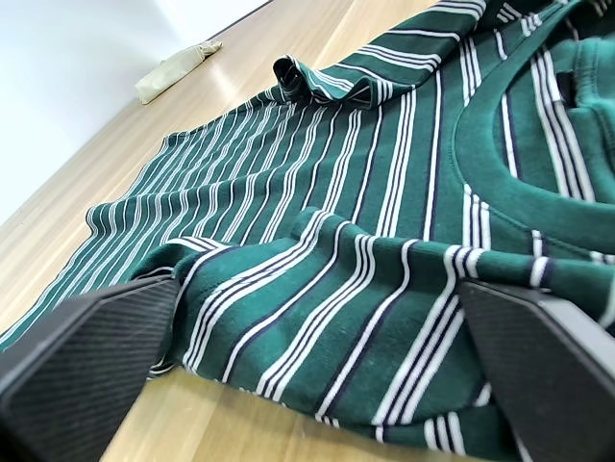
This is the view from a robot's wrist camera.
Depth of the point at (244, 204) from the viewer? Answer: About 20.4 cm.
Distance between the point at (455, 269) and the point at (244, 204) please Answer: About 14.9 cm.
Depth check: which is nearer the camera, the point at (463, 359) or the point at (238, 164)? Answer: The point at (463, 359).
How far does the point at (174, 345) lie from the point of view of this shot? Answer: About 13.0 cm.
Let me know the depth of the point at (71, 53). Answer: About 64.9 cm.
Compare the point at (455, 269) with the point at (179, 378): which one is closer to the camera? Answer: The point at (455, 269).
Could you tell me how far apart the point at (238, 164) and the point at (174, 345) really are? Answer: About 17.0 cm.
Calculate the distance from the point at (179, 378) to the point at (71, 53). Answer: About 85.9 cm.
